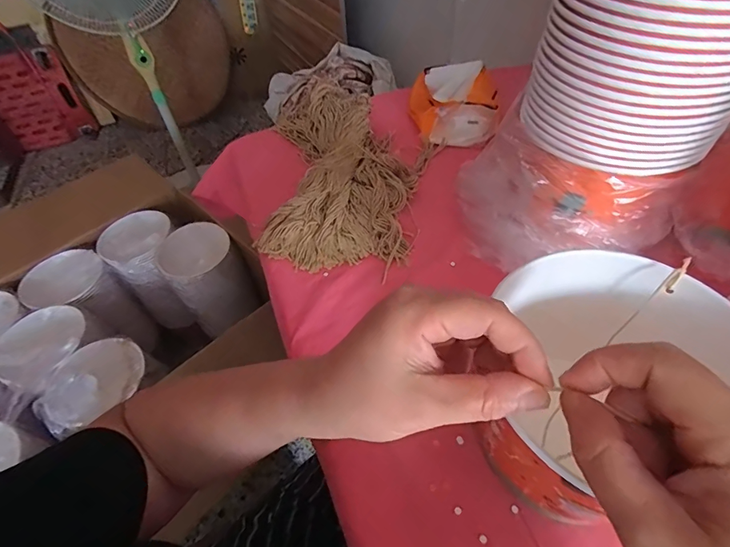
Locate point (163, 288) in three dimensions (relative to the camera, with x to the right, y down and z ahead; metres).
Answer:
(-0.488, 0.033, 0.975)

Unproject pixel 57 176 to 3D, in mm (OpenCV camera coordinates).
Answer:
(-1527, -485, 1976)

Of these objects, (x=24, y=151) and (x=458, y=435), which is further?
(x=24, y=151)

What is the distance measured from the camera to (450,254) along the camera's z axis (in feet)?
1.502

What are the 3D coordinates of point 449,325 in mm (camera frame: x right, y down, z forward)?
(37, 22, 177)

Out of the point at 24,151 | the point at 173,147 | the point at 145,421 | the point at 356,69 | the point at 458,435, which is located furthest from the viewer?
the point at 24,151

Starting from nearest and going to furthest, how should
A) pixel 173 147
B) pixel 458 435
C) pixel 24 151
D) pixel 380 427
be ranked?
1. pixel 380 427
2. pixel 458 435
3. pixel 173 147
4. pixel 24 151

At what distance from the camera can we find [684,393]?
136mm

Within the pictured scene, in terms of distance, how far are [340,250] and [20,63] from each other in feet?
7.204

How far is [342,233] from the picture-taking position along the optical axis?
18.22 inches

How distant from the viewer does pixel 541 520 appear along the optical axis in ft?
0.999

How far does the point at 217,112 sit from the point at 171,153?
1.570 ft

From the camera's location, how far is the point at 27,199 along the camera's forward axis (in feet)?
6.240

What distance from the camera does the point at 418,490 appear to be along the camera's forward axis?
0.319m

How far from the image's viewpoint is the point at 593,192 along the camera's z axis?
35.6 centimetres

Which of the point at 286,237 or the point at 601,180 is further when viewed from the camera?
the point at 286,237

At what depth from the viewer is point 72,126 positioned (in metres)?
2.098

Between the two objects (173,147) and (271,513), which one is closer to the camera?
(271,513)

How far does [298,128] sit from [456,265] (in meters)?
0.341

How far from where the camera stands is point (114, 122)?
2.229 metres

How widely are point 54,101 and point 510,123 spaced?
2399 mm

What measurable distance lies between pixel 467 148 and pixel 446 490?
17.24 inches

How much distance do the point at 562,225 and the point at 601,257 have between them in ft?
0.399
